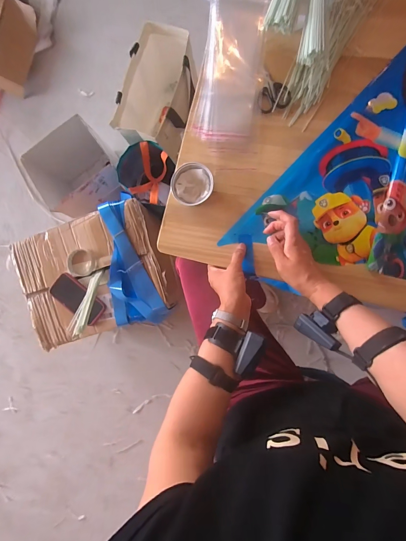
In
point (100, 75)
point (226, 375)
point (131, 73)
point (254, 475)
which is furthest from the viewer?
point (100, 75)

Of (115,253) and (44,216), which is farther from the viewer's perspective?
(44,216)

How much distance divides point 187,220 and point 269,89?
30.5 centimetres

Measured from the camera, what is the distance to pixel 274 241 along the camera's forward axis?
49.2 centimetres

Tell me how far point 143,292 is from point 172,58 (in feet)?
3.005

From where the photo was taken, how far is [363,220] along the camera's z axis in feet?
1.694

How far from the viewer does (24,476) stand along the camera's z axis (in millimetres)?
1255

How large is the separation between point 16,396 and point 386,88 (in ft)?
5.503

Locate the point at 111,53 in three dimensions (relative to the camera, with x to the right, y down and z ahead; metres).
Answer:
(-0.389, -0.928, 1.145)

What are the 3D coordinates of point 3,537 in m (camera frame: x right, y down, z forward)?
(-0.938, 1.256, 1.260)

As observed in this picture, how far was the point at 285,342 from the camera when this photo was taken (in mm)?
1060

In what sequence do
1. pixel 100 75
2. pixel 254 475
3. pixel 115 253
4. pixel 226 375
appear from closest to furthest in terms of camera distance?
1. pixel 254 475
2. pixel 226 375
3. pixel 115 253
4. pixel 100 75

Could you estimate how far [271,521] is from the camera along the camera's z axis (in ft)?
0.684

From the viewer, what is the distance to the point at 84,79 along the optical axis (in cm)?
117.8

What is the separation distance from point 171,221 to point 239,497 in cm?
45.9

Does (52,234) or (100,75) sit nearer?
(52,234)

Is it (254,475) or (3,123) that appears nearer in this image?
(254,475)

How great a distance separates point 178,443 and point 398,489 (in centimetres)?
24.4

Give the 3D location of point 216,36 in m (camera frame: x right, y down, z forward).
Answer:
(0.026, -0.442, 0.506)

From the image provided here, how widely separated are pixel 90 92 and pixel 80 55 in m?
0.173

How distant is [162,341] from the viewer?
1.119 metres

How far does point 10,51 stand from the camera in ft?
3.608

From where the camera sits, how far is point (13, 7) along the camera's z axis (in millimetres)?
1045
